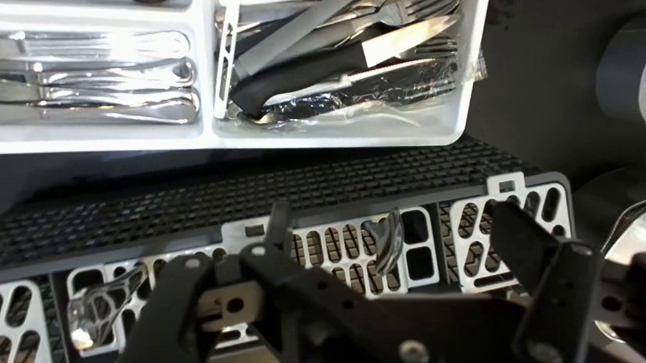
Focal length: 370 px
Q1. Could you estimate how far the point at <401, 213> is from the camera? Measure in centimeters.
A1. 26.1

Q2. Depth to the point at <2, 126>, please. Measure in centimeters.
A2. 29.8

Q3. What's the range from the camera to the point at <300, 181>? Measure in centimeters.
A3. 31.5

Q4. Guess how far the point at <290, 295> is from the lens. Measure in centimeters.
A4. 9.4

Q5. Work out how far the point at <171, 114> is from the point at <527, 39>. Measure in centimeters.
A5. 33.9

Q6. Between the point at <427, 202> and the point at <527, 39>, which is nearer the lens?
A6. point at <427, 202>

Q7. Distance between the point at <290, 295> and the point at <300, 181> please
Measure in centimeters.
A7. 22.3

